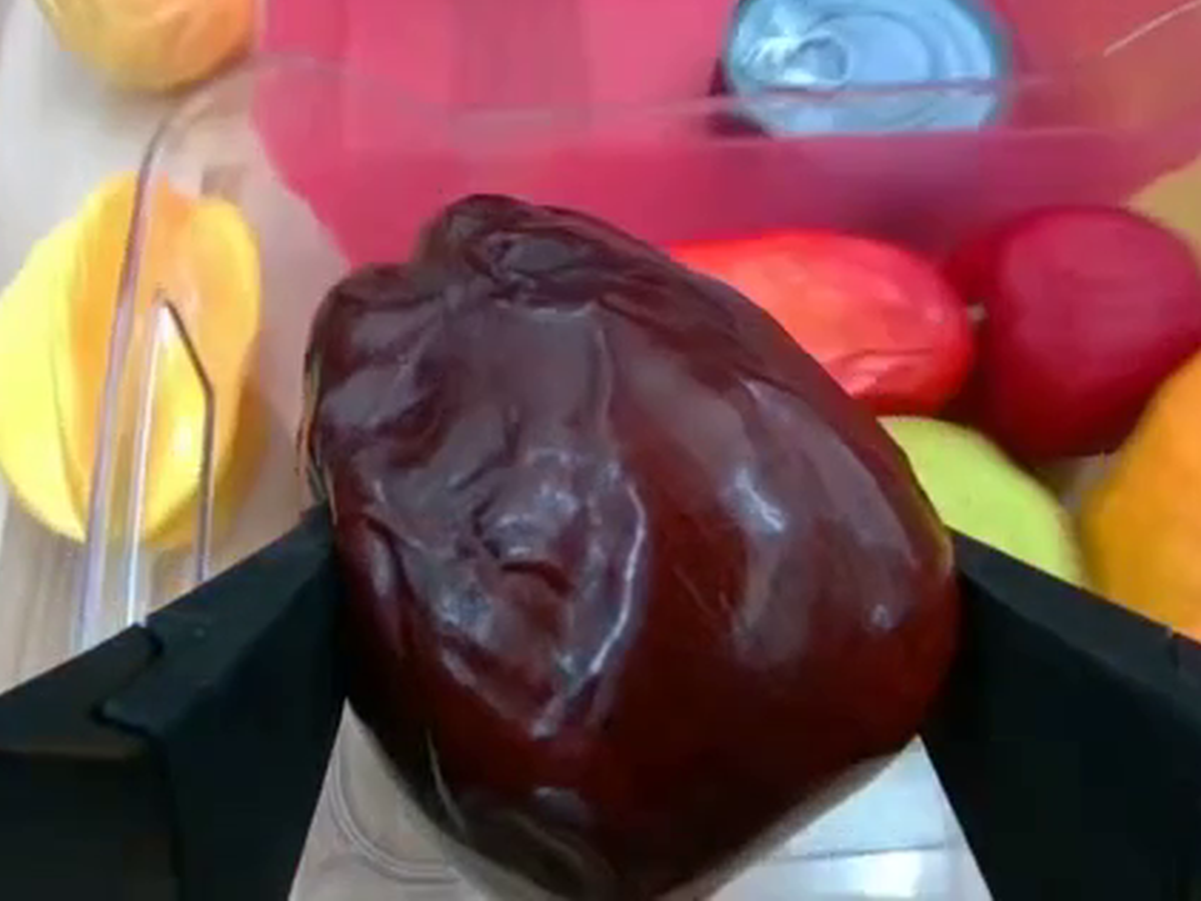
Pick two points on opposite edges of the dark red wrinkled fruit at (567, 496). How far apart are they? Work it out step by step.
Actual span ≈ 7.5 cm
Edge pixels: (402, 262), (799, 823)
Span in the image = √((799 − 402)² + (823 − 262)²) = 687 px
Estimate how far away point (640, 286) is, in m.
0.10
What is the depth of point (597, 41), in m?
0.32
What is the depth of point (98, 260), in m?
0.24
